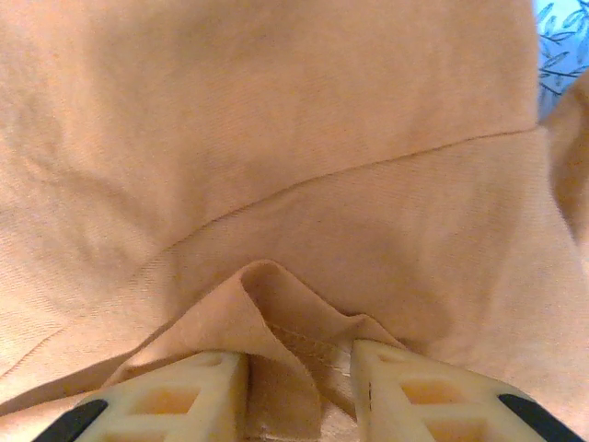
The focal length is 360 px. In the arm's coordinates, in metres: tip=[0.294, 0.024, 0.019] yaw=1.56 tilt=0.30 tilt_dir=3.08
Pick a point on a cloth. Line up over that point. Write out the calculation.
Cloth: at (281, 181)
Where the gripper would land: (301, 357)
Offset right in the picture ≈ -0.003 m
Offset up in the picture ≈ 0.046 m
Picture right, in the arm's axes = (cos(yaw), sin(yaw)) = (cos(1.56), sin(1.56)) = (0.011, 1.000)
Picture up, in the arm's axes = (-sin(yaw), cos(yaw)) = (-1.000, 0.011)
Move = offset right * picture right + offset up * picture up = -0.003 * (0.011, 1.000) + 0.046 * (-1.000, 0.011) = (-0.046, -0.002) m
Target = tip + move = (0.294, 0.024) + (-0.046, -0.002) = (0.248, 0.022) m
Distance to move = sqrt((-0.046)^2 + (-0.002)^2) = 0.046 m
Lined up before moving (within 0.02 m)? 0.046 >= 0.02, so no
